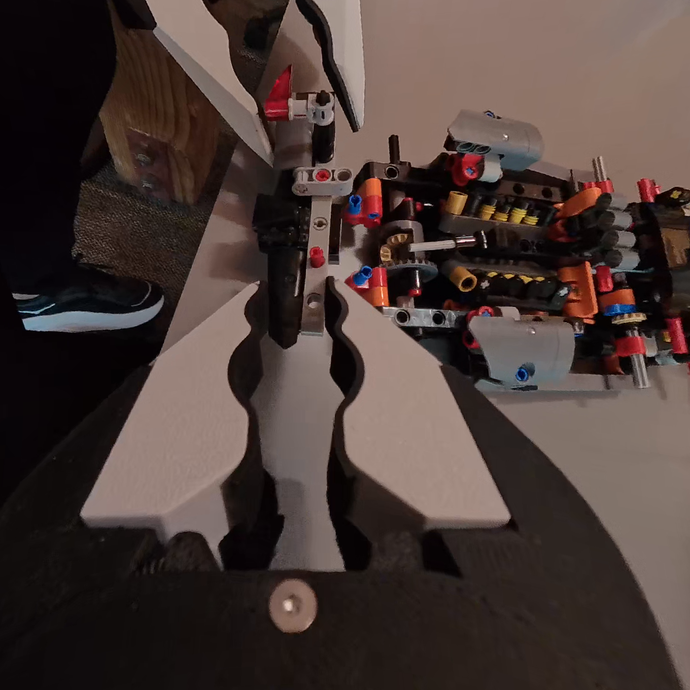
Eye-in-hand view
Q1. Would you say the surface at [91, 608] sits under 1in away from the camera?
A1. No

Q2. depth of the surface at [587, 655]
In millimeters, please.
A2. Its depth is about 54mm.

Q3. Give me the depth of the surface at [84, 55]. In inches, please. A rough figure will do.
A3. The depth is 14in.

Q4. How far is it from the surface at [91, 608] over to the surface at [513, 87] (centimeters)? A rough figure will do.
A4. Around 30cm, point to point.

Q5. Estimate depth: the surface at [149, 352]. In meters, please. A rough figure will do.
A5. Somewhere near 0.37m.

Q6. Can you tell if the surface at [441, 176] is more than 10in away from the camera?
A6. No

